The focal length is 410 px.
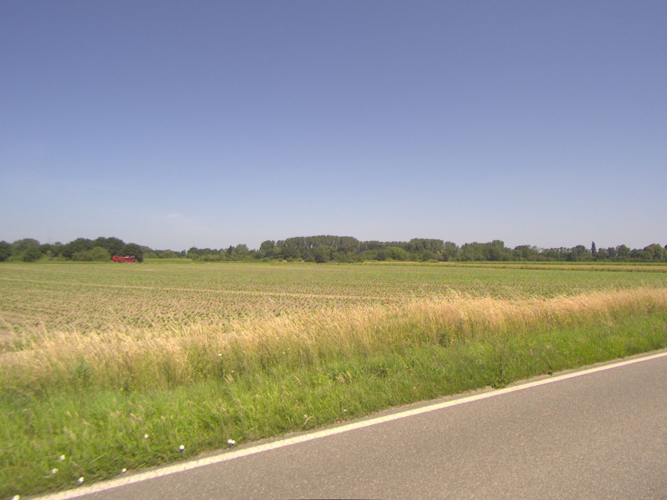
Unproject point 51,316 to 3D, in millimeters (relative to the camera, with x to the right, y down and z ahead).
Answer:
(-11648, 2639, 17004)

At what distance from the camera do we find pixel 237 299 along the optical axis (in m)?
24.4

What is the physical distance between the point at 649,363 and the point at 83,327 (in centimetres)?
1441

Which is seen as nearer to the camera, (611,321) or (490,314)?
(490,314)

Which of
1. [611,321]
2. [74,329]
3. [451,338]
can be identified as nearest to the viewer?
[451,338]

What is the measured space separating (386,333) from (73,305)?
20.5m

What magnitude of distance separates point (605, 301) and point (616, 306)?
43 centimetres

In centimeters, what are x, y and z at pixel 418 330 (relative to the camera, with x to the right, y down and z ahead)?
(151, 137, 729)

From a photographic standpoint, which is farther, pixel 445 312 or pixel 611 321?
pixel 611 321

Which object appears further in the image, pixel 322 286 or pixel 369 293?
pixel 322 286

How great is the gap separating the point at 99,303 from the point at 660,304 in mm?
25194

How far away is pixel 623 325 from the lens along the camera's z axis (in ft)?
28.8

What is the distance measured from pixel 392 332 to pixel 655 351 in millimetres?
4551

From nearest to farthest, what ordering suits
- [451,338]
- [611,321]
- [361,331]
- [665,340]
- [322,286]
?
[361,331]
[451,338]
[665,340]
[611,321]
[322,286]

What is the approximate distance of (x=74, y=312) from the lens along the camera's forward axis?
17629 millimetres

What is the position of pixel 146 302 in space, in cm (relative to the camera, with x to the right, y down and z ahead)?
(-1042, 282, 2298)

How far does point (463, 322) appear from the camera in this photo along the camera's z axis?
7643mm

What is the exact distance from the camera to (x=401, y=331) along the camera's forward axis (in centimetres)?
704

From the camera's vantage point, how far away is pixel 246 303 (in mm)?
21894

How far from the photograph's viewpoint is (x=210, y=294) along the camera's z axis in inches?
1157

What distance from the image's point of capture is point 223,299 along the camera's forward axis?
23969mm

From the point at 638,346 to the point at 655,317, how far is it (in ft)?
11.6

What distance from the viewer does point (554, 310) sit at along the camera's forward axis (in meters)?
9.20
